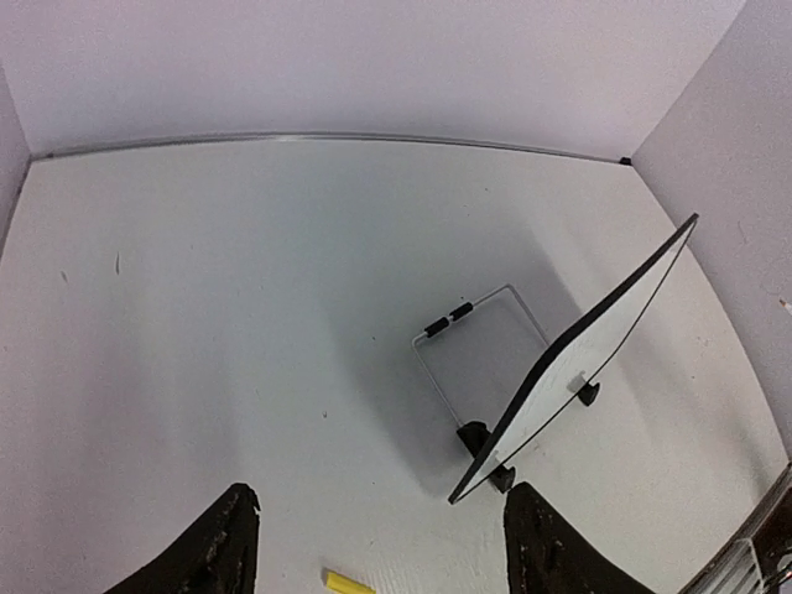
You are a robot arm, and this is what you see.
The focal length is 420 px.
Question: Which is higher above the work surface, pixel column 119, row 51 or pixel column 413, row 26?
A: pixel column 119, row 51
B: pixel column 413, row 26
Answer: B: pixel column 413, row 26

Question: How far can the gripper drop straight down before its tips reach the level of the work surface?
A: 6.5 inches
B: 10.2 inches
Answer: B: 10.2 inches

